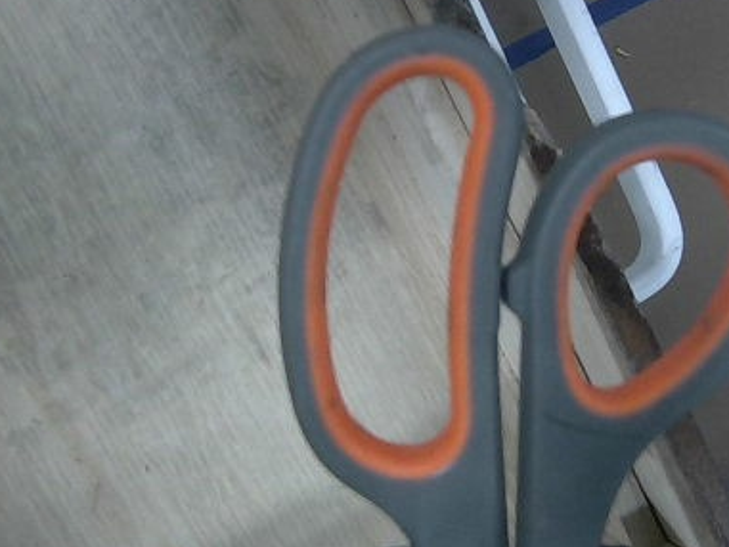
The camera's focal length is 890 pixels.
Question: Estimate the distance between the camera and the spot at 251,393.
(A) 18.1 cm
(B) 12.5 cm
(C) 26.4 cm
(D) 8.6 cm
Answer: (C)

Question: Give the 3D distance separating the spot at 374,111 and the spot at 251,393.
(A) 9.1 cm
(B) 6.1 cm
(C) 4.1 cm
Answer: (A)

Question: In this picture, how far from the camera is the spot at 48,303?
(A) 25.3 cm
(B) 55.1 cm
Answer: (A)

